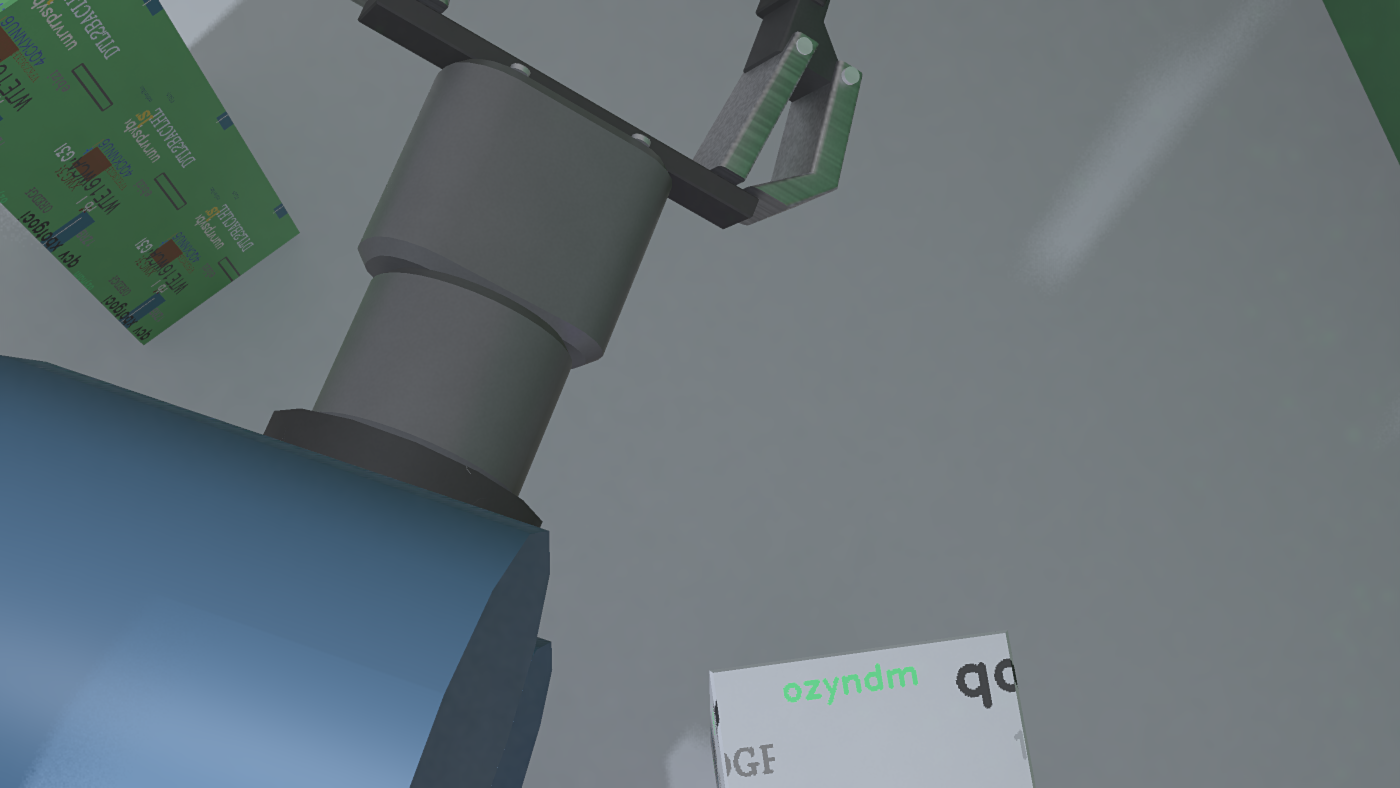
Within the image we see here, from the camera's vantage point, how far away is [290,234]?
2.243 feet

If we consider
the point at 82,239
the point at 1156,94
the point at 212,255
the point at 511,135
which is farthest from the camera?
the point at 1156,94

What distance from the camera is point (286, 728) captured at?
274mm

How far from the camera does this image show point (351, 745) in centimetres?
27.3

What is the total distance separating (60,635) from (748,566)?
39.4 centimetres

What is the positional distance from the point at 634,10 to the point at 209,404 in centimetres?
21.3

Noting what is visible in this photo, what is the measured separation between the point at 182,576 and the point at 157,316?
40.4 cm

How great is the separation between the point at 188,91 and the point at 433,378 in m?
0.190

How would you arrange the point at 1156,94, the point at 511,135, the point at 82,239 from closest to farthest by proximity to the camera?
the point at 511,135
the point at 82,239
the point at 1156,94

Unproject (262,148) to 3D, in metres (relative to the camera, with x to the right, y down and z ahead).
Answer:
(-0.161, -0.090, 0.697)

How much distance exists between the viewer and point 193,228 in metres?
0.631

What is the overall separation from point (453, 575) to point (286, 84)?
45.5cm

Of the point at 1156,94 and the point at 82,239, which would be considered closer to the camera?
the point at 82,239

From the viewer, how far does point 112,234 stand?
1.963 ft

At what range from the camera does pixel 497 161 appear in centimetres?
43.8

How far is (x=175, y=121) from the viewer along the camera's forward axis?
0.569 m

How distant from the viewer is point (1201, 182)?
0.691m

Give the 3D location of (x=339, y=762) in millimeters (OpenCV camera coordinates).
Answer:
(-52, 53, 273)

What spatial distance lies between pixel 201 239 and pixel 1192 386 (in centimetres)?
34.7

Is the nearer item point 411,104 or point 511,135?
point 511,135

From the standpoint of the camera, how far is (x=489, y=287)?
0.434 metres

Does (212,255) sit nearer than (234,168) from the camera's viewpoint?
No

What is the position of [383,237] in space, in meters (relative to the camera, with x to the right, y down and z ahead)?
(-0.072, -0.036, 0.431)
